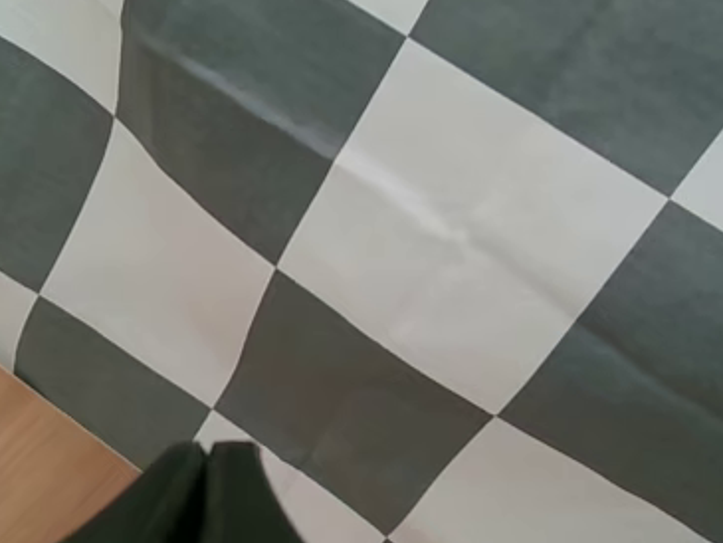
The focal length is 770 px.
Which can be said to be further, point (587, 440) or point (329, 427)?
point (329, 427)

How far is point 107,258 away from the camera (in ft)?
1.76

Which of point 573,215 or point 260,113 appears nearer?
point 573,215

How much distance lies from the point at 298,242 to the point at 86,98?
0.587ft

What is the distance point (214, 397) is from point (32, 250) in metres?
0.17

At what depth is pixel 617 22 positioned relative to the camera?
374 mm

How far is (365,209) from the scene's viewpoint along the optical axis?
438 mm

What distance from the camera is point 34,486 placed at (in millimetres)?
528

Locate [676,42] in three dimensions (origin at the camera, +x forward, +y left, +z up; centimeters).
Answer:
(37.0, -14.7, 10.8)

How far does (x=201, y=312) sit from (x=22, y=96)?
195 mm

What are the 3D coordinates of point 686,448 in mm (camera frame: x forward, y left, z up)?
(426, -174, -95)

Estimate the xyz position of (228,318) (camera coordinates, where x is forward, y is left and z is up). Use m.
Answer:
(0.513, 0.090, -0.031)

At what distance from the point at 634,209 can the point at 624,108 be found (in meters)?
0.05

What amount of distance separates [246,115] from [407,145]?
9.8 cm

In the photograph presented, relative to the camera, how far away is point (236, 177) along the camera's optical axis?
463 millimetres

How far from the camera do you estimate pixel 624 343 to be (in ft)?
1.36

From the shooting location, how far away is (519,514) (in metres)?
0.49

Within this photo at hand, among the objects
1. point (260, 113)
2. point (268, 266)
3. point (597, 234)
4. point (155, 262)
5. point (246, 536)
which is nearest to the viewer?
point (246, 536)

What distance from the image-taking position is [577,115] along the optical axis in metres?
0.39

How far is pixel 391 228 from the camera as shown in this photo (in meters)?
0.44

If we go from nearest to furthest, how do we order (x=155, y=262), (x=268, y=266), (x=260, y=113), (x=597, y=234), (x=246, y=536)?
(x=246, y=536) → (x=597, y=234) → (x=260, y=113) → (x=268, y=266) → (x=155, y=262)

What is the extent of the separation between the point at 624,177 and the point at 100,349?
387 mm

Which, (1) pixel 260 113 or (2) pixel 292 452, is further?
(2) pixel 292 452
